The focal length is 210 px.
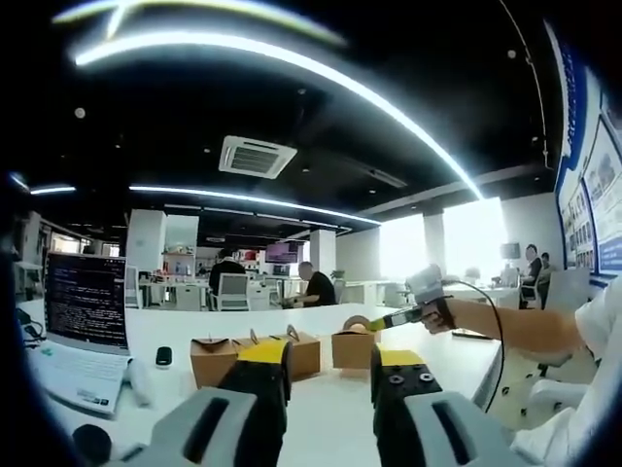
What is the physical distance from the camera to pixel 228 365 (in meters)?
0.323

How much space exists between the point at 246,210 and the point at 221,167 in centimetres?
247.2

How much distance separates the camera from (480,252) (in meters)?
3.595

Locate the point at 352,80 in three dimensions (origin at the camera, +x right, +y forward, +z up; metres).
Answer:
(0.219, 1.257, 1.421)

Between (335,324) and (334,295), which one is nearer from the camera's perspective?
(335,324)

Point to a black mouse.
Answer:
(163, 356)

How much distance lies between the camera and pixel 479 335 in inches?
20.53

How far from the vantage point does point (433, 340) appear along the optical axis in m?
0.600

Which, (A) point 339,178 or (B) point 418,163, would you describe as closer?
(B) point 418,163

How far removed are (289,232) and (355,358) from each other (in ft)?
17.469

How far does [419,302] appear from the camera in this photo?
39.5cm

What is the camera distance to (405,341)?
0.633 m

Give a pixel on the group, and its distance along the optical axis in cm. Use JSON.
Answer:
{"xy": [218, 358], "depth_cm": 31.4}

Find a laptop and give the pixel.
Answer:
(86, 300)

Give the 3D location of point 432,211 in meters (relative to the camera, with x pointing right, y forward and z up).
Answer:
(2.738, 4.669, 1.002)

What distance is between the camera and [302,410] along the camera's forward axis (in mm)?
278

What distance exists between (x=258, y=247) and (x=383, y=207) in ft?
11.467

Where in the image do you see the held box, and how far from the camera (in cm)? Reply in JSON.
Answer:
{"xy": [350, 348], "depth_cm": 41.0}

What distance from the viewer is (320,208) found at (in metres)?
4.957

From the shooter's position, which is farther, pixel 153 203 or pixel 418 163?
pixel 153 203

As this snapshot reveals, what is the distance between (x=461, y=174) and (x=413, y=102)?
1583mm
